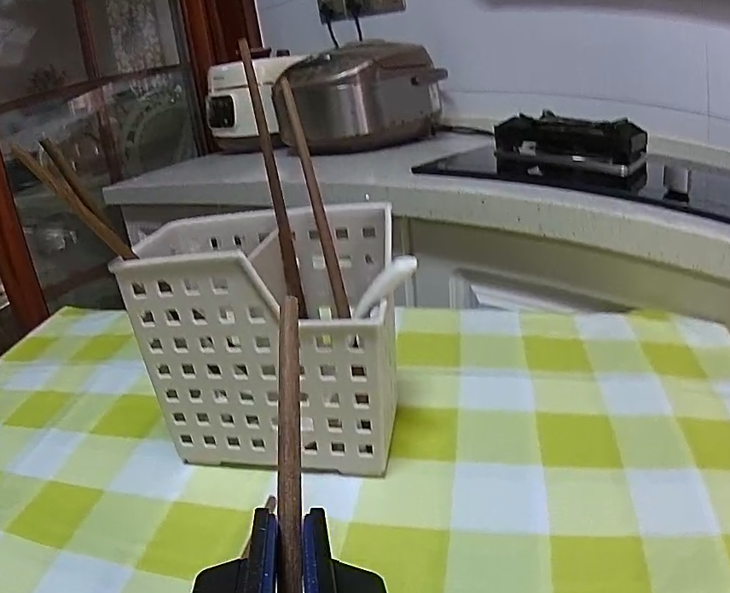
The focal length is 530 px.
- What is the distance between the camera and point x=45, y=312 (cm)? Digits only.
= 112.6
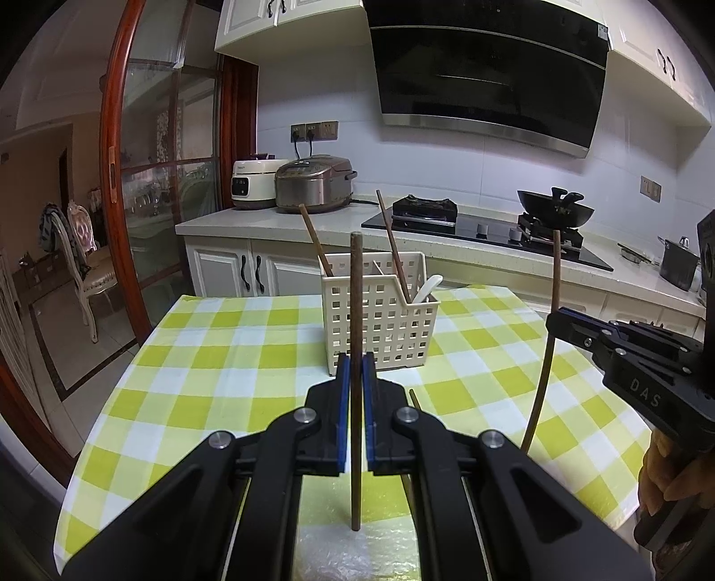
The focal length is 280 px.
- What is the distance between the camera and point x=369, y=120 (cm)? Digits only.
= 108.5
